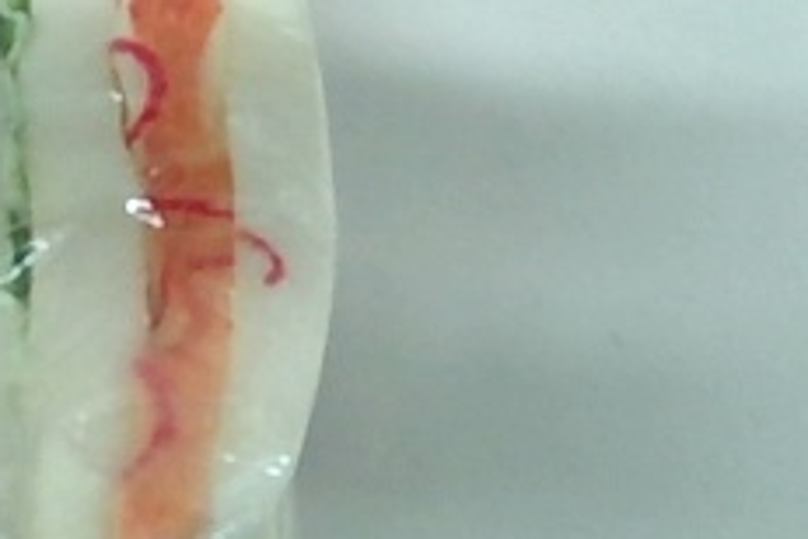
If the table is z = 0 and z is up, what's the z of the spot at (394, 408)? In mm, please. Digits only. 0
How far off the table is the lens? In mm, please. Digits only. 285
